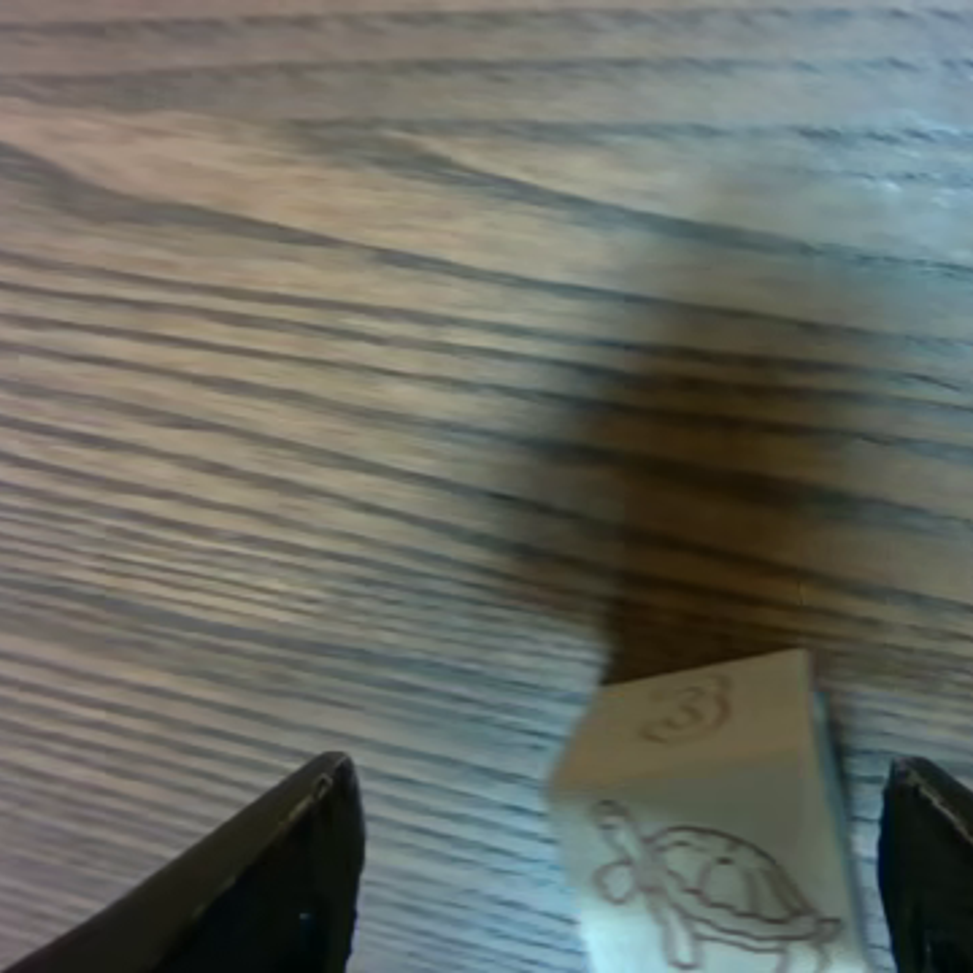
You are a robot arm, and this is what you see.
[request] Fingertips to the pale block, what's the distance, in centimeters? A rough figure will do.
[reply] approx. 1 centimetre
